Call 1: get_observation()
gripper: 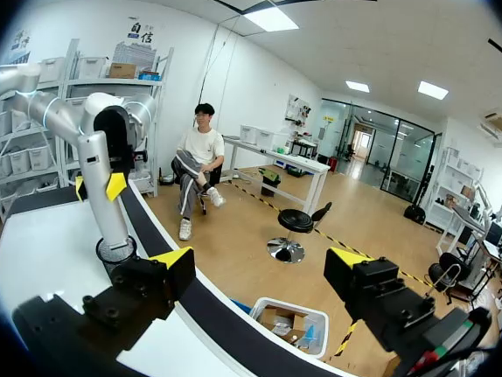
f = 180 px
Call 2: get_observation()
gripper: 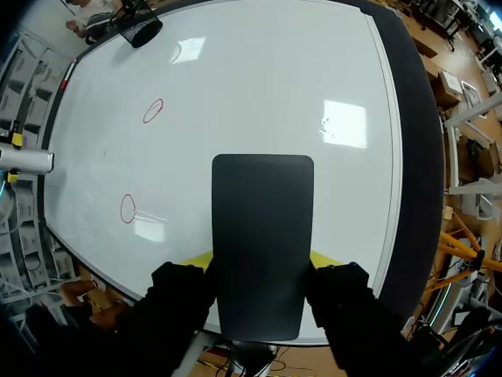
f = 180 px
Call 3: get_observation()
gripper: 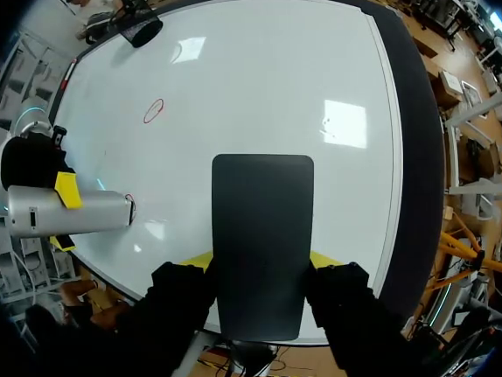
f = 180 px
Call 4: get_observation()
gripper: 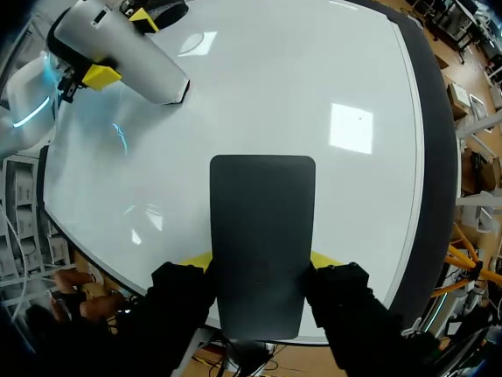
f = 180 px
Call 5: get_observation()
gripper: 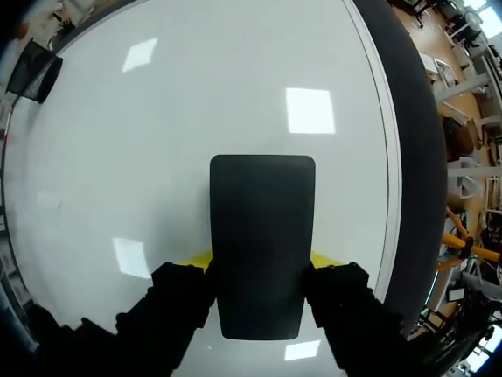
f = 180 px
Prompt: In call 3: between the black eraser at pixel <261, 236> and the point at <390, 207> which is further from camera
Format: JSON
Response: {"answer": "point at <390, 207>"}

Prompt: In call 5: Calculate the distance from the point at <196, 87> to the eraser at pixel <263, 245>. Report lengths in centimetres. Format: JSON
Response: {"answer_cm": 11}

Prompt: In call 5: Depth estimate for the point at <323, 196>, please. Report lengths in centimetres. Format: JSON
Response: {"answer_cm": 12}

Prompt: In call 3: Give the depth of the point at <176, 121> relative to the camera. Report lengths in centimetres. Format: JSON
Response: {"answer_cm": 22}

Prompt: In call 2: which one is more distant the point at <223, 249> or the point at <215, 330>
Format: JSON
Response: {"answer": "point at <215, 330>"}

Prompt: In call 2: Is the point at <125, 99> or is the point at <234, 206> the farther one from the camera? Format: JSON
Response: {"answer": "point at <125, 99>"}

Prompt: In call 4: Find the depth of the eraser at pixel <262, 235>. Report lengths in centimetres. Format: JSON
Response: {"answer_cm": 8}

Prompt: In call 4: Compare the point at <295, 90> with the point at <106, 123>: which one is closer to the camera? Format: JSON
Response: {"answer": "point at <295, 90>"}

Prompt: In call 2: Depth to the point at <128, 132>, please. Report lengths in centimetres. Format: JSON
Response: {"answer_cm": 24}

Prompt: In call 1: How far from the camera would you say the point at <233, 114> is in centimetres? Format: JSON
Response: {"answer_cm": 314}

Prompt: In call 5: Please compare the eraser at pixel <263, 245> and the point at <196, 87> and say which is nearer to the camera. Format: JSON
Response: {"answer": "eraser at pixel <263, 245>"}

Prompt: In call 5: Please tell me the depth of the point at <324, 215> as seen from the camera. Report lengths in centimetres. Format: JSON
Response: {"answer_cm": 12}

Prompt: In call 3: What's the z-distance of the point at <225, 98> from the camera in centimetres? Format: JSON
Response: {"answer_cm": 21}

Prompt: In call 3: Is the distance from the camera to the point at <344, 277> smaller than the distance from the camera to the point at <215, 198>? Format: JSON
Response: {"answer": true}

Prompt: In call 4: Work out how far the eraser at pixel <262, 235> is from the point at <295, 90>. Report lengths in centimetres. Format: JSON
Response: {"answer_cm": 18}

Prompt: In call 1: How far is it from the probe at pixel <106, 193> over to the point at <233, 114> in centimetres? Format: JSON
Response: {"answer_cm": 324}

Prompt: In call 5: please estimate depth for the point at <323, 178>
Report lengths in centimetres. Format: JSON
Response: {"answer_cm": 12}

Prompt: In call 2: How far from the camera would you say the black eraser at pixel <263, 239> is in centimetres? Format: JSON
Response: {"answer_cm": 9}

